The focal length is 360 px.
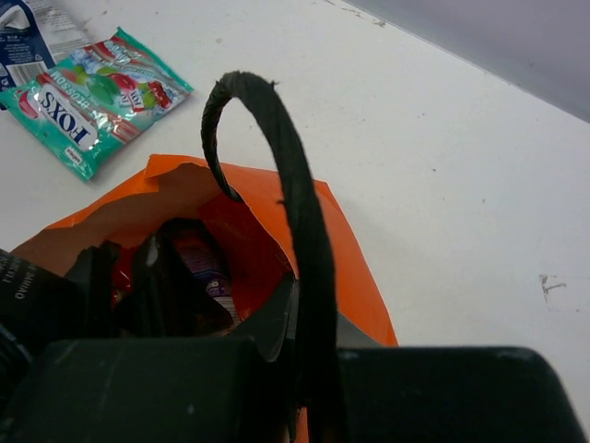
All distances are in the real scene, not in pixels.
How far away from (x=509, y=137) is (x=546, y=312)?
23.7 centimetres

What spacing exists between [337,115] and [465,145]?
6.99 inches

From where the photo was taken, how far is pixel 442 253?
1.470 feet

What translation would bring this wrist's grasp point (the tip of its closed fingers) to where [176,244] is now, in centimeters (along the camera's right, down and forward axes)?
(-8.5, -0.6, 10.0)

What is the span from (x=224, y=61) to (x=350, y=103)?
181mm

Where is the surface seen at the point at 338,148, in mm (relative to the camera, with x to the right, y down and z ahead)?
(47, -103, 473)

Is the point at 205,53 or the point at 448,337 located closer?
the point at 448,337

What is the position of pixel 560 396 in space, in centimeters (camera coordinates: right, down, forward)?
(2.2, 1.5, 3.1)

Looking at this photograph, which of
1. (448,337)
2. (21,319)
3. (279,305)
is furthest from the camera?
(448,337)

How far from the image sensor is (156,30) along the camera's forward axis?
49.6cm

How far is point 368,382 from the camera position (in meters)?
0.031

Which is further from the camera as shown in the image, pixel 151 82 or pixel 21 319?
pixel 151 82

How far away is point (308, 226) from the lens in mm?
57

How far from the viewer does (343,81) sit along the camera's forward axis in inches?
19.64

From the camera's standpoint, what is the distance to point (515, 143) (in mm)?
497

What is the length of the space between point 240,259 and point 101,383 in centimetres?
23.8

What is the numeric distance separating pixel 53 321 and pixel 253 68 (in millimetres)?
433

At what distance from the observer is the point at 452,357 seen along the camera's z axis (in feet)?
0.107

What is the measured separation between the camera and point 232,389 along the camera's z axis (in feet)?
0.106

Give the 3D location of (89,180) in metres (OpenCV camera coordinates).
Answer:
(-0.257, -0.057, 0.434)

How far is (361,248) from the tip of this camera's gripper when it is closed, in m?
0.301

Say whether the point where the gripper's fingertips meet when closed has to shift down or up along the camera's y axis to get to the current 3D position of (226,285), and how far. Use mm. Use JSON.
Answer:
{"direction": "down", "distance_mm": 23}

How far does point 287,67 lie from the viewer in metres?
0.497

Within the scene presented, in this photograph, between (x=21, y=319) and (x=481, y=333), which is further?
(x=481, y=333)

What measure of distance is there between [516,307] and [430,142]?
0.235m

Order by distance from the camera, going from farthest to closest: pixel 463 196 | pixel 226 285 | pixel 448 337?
pixel 463 196 → pixel 448 337 → pixel 226 285

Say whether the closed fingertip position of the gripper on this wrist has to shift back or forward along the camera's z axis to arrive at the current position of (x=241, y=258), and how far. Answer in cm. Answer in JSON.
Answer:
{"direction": "forward", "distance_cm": 11.8}
